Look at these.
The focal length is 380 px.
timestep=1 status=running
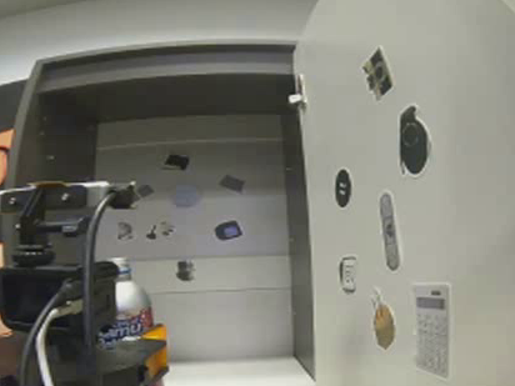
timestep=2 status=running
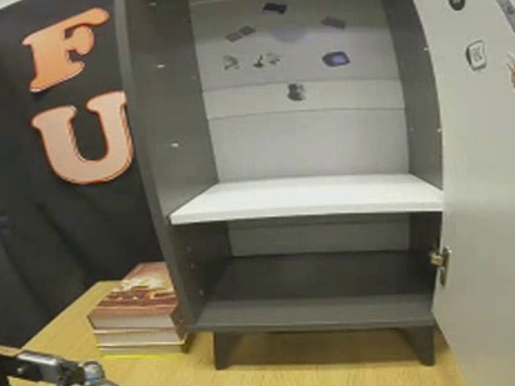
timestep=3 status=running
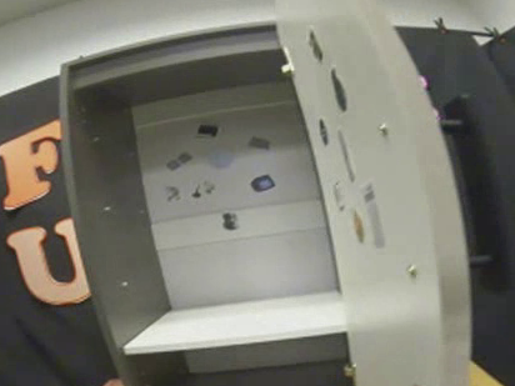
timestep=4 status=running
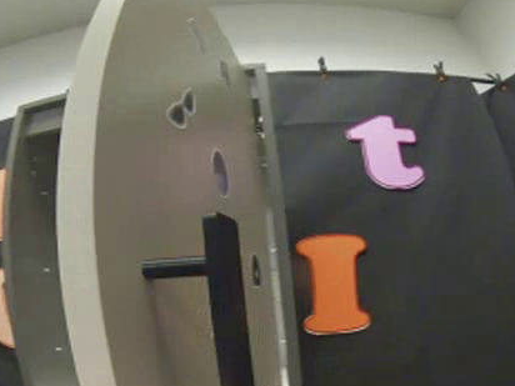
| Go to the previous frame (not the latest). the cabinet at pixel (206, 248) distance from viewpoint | 0.823 meters |
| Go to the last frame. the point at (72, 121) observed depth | 0.147 meters |
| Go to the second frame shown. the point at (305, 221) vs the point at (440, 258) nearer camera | the point at (440, 258) |
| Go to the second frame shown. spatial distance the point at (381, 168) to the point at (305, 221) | 0.206 meters |
